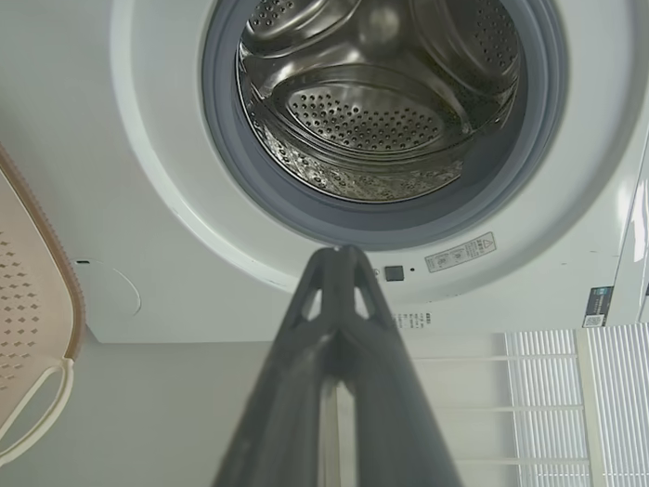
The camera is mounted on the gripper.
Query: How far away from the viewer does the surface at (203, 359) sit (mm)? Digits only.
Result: 1085
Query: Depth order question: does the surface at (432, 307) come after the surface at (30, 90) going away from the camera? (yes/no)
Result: Yes.
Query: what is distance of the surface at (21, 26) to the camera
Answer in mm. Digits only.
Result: 421
